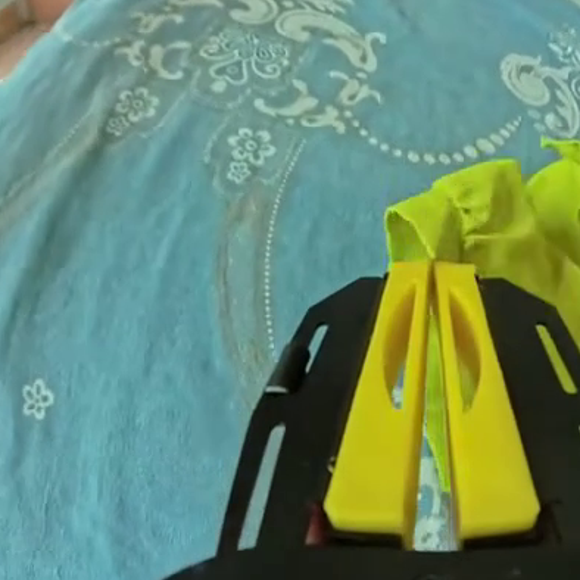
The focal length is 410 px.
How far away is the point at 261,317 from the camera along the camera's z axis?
260 millimetres

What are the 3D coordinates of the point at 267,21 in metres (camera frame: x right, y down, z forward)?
(-0.040, -0.268, 0.378)

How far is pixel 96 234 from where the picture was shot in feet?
0.910

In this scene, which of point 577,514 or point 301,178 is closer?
point 577,514

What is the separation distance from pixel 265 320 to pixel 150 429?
0.094m

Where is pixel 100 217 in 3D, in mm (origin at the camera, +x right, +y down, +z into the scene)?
(-135, -48, 283)

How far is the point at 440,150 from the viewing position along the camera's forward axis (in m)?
0.320

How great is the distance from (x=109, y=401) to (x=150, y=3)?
1.255ft

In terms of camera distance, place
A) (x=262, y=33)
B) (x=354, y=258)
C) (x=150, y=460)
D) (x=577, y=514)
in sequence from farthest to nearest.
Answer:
(x=262, y=33), (x=354, y=258), (x=150, y=460), (x=577, y=514)

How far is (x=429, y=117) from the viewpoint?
1.102 ft

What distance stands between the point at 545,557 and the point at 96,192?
0.321m

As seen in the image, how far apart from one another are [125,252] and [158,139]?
0.096m

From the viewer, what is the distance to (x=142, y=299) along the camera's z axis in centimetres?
26.2

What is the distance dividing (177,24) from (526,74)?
1.248 ft

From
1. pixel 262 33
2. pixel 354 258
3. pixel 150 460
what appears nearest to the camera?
pixel 150 460

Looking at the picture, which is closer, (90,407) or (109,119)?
(90,407)

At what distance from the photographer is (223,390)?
0.792 ft

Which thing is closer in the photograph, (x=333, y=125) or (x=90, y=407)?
(x=90, y=407)

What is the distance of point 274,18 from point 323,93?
0.406 feet

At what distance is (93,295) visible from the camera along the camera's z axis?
0.858ft

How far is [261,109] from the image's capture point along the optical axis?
32.8 centimetres

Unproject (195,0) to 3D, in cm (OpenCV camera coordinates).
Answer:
(-12.2, -29.6, 38.4)

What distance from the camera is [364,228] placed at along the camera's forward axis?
0.943 ft
